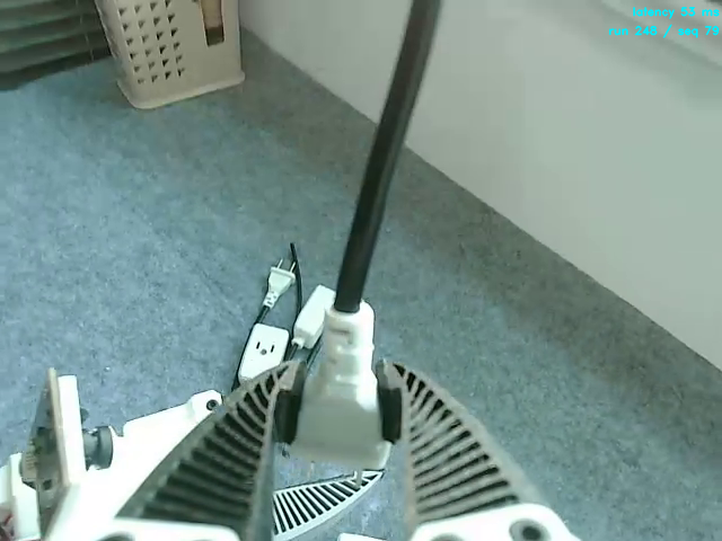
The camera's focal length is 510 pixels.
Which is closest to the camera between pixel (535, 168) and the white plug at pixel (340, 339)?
the white plug at pixel (340, 339)
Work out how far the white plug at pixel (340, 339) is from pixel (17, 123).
~23.8 in
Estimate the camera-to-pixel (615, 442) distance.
~17.2 in
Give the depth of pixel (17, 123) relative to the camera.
~21.7 in
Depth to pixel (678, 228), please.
~17.8 in
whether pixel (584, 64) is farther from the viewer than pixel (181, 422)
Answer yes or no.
yes
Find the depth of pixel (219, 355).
~16.8 in
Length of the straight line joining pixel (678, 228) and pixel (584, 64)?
~6.5 in
